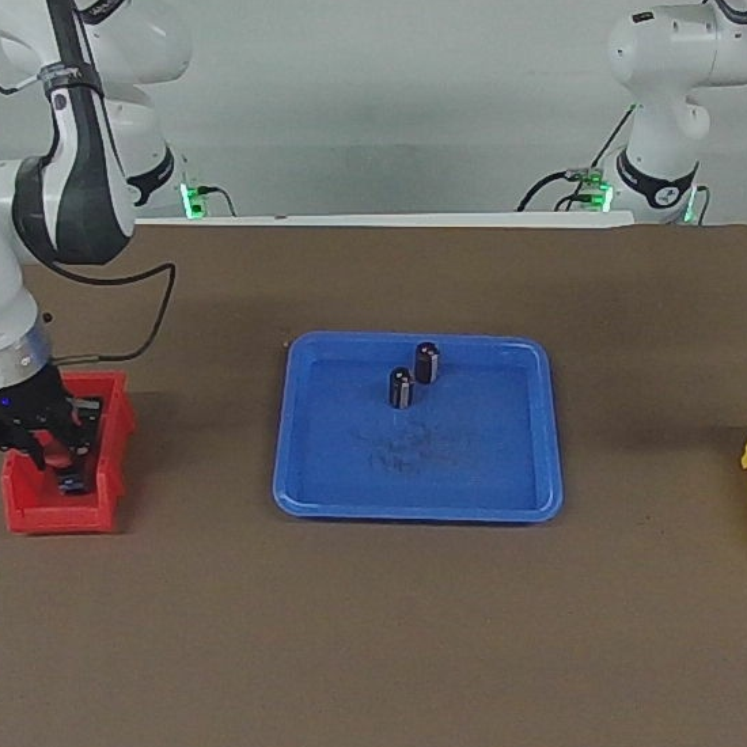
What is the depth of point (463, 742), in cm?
82.6
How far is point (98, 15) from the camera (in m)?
1.050
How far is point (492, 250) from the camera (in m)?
1.218
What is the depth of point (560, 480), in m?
0.971
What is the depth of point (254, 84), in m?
1.758
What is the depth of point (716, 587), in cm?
92.1
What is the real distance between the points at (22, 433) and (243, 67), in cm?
112.7
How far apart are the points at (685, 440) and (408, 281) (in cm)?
42.8
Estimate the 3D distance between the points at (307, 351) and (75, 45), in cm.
46.1
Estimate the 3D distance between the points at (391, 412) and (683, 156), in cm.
62.1
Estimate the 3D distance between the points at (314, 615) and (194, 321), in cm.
45.0
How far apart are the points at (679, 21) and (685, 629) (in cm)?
77.6
